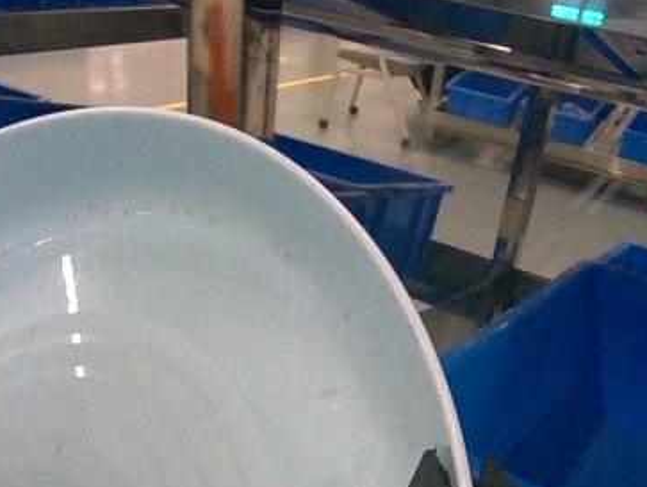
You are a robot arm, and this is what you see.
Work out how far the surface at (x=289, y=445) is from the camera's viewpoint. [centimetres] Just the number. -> 11.6
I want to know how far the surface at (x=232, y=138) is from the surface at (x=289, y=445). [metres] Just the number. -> 0.052
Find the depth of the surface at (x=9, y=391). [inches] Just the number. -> 5.6
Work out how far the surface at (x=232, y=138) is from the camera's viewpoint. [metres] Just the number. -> 0.123
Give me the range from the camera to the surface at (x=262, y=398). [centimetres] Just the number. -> 12.2
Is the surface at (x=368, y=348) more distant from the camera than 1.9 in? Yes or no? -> yes
